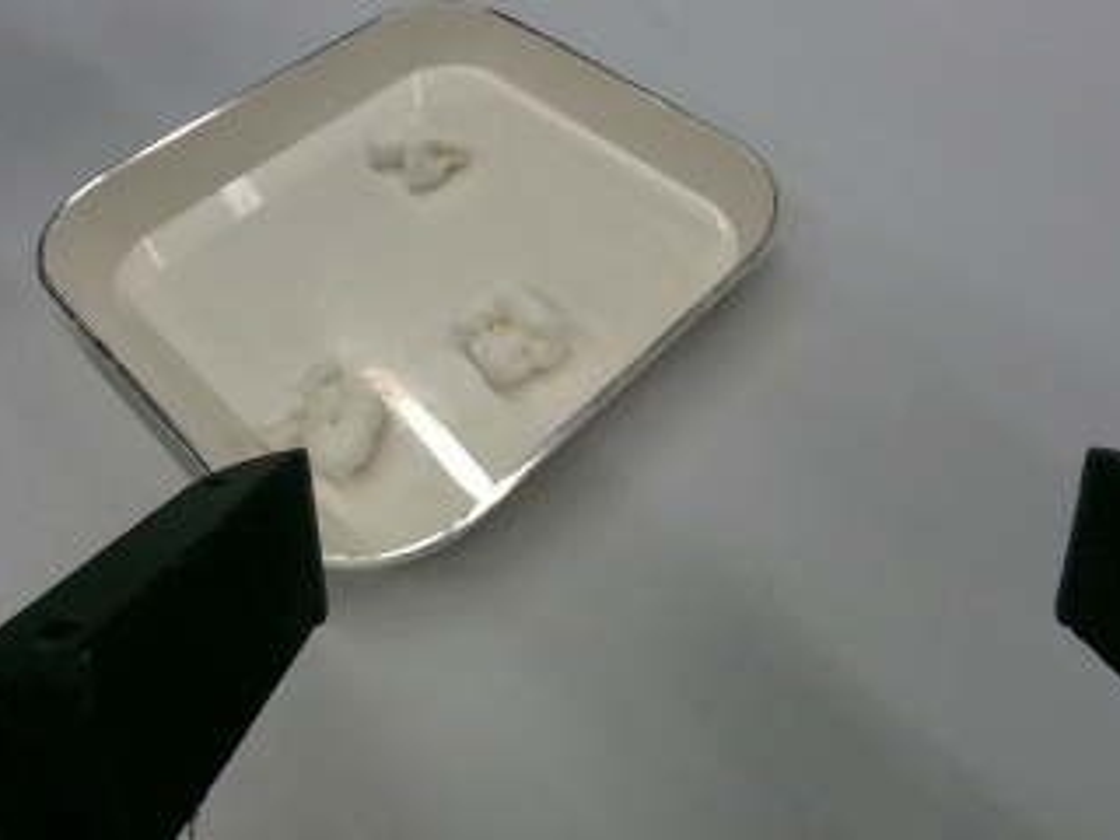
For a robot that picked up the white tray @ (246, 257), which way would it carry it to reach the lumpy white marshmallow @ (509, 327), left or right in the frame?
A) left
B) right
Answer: B
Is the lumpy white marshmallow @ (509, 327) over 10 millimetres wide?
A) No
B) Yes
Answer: B
